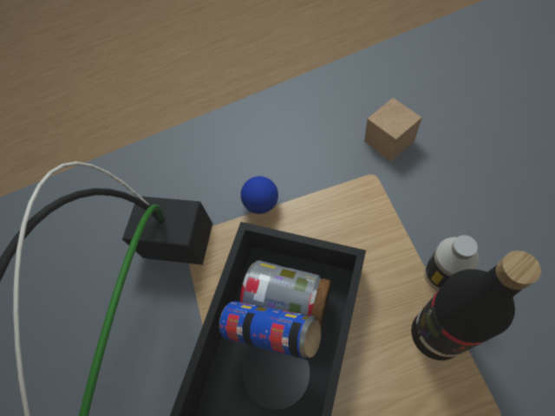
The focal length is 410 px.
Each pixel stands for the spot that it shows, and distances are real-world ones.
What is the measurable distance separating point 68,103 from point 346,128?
1697mm

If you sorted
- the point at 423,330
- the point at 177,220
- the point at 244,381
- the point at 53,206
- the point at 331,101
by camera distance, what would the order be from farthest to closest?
the point at 331,101 > the point at 177,220 > the point at 244,381 > the point at 423,330 > the point at 53,206

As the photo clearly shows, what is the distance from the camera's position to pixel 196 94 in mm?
1935

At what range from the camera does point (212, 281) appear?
0.69 m

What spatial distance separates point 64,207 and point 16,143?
4.633 feet

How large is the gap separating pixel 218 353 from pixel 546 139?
0.69 metres

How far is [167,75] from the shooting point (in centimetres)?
201.4

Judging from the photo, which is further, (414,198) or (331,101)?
(331,101)

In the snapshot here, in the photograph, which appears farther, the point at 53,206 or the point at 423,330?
the point at 423,330

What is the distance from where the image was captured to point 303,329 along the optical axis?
495 millimetres

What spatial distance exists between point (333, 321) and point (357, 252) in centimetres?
11.9

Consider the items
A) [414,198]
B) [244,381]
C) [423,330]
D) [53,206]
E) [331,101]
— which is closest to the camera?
[53,206]

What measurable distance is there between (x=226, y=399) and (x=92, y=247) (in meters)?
0.36

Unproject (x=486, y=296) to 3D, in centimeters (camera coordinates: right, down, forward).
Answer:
(20.2, 8.6, 39.6)

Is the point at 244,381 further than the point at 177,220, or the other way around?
the point at 177,220

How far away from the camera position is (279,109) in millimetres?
848

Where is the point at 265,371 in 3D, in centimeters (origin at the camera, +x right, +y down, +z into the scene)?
(-1.7, 24.3, 60.9)

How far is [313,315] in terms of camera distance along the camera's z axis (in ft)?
1.88

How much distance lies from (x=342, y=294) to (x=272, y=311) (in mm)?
161

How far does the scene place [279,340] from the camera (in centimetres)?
50.6

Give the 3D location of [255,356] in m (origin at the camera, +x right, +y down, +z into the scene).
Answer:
(-0.033, 0.225, 0.620)

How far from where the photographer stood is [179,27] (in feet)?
7.13

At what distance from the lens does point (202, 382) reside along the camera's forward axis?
23.53 inches
